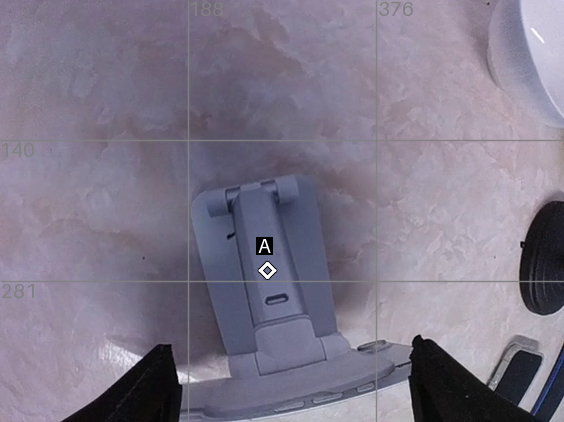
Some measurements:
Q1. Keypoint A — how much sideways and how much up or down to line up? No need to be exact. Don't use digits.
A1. Left: one centimetre, up: zero centimetres

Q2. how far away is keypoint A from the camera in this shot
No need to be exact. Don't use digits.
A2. Thirteen centimetres

